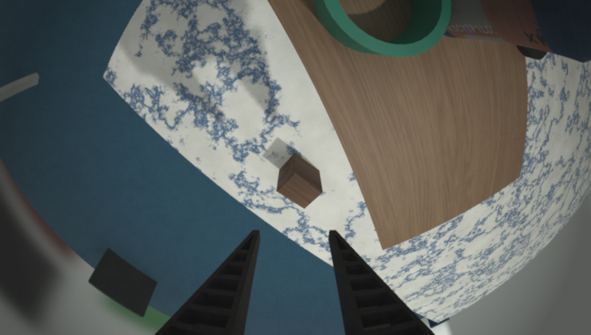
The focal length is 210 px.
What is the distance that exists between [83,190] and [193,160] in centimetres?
220.2

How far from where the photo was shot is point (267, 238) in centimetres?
146.3

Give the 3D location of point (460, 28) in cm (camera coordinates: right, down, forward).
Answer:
(12.6, -10.6, 10.5)

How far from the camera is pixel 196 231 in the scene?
1.46 meters

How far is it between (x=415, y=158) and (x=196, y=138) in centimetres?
22.8

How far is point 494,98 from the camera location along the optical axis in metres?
0.16

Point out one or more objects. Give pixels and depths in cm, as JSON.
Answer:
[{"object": "block", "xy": [299, 181], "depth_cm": 17.7}]

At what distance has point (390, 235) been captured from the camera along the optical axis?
268mm

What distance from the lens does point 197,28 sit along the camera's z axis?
0.14 metres

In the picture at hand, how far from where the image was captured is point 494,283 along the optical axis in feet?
1.51

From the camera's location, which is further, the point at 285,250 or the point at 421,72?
the point at 285,250

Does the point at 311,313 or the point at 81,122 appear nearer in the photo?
the point at 81,122

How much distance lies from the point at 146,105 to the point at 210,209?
1.27 meters

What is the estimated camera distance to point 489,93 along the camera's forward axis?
0.16m

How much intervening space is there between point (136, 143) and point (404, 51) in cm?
144.0

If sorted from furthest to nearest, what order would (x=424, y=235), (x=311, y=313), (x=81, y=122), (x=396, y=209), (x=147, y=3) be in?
(x=311, y=313)
(x=81, y=122)
(x=424, y=235)
(x=396, y=209)
(x=147, y=3)

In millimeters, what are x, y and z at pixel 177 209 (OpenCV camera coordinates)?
(-837, 294, 1344)

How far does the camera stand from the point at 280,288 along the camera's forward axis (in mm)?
1874
